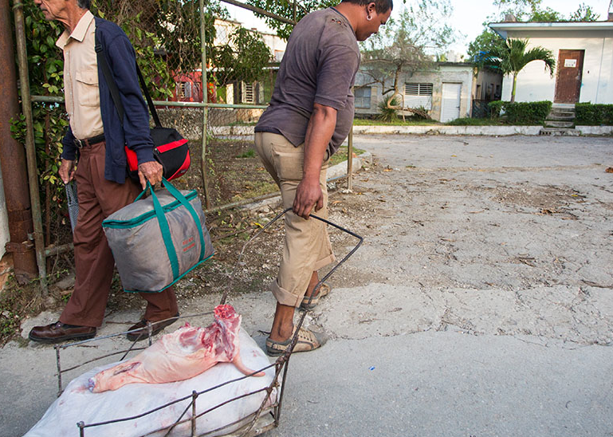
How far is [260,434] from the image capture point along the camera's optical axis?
2.11 m

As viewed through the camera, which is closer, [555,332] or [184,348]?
[184,348]

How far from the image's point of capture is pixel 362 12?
2730mm

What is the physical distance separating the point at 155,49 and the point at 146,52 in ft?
0.49

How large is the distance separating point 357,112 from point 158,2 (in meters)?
24.1

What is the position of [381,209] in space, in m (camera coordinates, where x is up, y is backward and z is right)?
(0.11, -6.18, 0.90)

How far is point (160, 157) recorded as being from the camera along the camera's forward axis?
109 inches

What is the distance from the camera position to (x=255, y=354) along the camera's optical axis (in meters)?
2.21

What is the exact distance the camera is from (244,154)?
5609 millimetres

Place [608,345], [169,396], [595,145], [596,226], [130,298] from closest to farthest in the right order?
[169,396], [608,345], [130,298], [596,226], [595,145]

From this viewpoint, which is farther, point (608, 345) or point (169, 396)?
point (608, 345)

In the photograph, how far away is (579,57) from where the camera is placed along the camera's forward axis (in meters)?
23.0

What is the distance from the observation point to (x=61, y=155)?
9.88ft

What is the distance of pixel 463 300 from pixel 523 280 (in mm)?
652

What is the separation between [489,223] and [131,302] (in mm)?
3800

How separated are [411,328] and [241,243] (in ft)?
6.42

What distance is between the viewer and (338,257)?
14.4 feet

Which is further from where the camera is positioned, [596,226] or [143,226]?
[596,226]

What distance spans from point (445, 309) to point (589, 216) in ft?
10.7

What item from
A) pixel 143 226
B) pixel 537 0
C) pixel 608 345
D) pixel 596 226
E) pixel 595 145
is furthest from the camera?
pixel 537 0

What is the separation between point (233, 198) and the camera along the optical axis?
5.42m

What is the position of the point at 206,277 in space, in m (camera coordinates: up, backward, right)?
(-0.46, -3.93, -0.79)

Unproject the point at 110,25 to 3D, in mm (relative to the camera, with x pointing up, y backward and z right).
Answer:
(1036, -2646, -1053)
